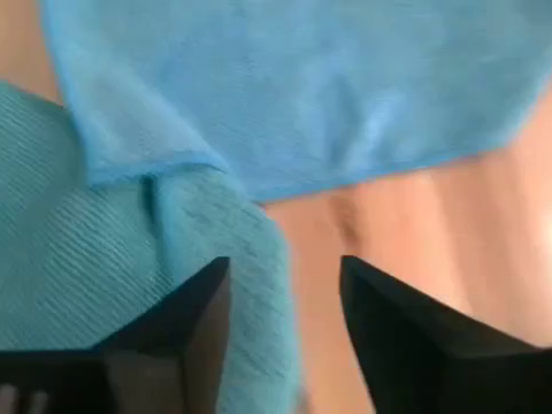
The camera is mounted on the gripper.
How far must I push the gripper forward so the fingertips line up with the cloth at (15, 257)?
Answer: 3.1 centimeters
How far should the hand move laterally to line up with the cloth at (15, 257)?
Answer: left 10.2 centimeters
